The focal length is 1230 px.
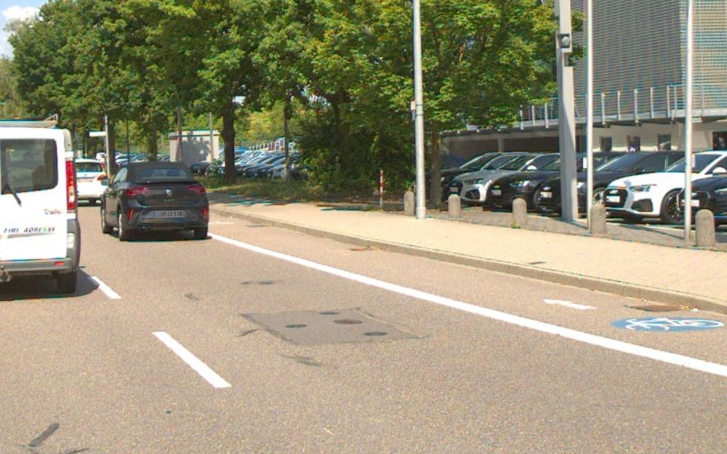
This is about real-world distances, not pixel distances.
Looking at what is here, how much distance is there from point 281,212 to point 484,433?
81.9 feet

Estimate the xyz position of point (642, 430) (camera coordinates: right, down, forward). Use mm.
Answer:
(1571, 1095, 7111)

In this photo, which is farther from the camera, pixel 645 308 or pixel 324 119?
pixel 324 119

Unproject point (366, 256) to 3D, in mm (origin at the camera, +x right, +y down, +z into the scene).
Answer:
(50, 445, 20087)

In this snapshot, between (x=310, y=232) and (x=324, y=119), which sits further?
(x=324, y=119)

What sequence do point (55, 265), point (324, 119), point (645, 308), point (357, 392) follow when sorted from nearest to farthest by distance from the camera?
point (357, 392) < point (645, 308) < point (55, 265) < point (324, 119)

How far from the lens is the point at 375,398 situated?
8083mm

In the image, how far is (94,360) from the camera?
978cm

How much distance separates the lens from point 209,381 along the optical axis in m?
8.75

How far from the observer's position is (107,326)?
11.9 m

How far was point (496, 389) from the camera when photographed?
329 inches

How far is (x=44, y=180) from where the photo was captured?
52.6 ft

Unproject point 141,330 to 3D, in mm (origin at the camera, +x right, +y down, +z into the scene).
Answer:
(-2077, 924, 11497)

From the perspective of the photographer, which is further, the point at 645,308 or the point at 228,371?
the point at 645,308

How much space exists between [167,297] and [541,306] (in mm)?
4462

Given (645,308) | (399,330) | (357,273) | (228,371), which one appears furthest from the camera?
(357,273)

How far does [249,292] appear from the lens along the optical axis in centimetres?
1493

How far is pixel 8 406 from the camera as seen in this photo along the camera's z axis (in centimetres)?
806

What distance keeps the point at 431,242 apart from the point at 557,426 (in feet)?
44.9

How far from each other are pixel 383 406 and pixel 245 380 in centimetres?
144

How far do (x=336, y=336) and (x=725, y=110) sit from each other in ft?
140

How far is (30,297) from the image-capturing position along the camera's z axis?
14763 mm

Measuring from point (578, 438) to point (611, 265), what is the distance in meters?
9.07
